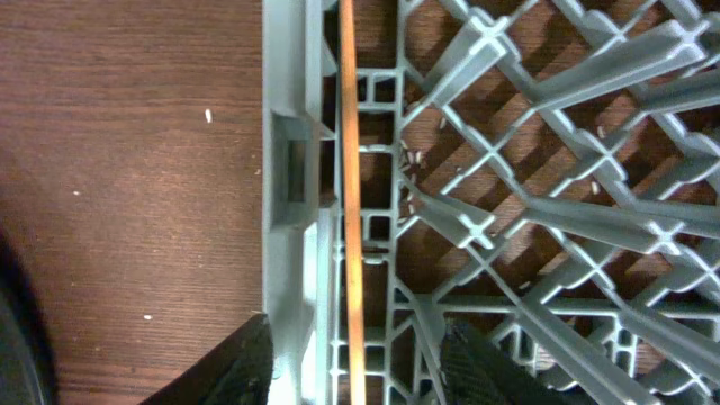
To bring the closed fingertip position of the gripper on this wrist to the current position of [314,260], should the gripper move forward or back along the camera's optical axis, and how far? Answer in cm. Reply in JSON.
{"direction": "forward", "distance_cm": 3.7}

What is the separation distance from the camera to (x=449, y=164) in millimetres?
189

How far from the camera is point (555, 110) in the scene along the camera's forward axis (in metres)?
0.170

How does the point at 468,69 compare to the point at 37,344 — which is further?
the point at 37,344

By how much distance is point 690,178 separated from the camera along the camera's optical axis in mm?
170

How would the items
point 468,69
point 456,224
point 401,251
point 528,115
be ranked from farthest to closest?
point 401,251, point 528,115, point 468,69, point 456,224

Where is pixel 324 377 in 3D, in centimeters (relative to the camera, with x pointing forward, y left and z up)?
(14.3, 1.3, -6.9)

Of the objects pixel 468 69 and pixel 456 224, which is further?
pixel 468 69

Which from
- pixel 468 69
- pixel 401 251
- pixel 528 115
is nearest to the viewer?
pixel 468 69

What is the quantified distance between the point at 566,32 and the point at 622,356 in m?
0.167

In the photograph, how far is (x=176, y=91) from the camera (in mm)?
195

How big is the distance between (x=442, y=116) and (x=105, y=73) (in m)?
0.182

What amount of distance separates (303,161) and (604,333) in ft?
0.584

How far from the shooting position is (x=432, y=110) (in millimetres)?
186

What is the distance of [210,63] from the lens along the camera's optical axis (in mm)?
193

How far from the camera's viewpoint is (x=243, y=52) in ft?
0.630

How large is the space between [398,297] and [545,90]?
0.120m

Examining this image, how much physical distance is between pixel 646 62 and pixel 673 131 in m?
0.095

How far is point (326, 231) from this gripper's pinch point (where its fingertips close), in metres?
0.053

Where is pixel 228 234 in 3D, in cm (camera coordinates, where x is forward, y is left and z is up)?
(20.1, 7.0, -1.8)

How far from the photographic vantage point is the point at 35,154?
0.200 metres

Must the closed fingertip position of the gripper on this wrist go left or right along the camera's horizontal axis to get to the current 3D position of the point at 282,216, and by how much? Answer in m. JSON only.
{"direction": "left", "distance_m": 0.020}

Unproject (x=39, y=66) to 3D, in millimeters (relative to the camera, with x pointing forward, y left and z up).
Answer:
(196, 171, 73)

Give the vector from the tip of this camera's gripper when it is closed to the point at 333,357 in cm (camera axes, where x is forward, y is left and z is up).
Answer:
(8.2, 1.1, -4.1)

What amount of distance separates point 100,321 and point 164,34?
164 millimetres

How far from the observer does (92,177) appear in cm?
20.0

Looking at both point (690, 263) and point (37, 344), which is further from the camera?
point (37, 344)
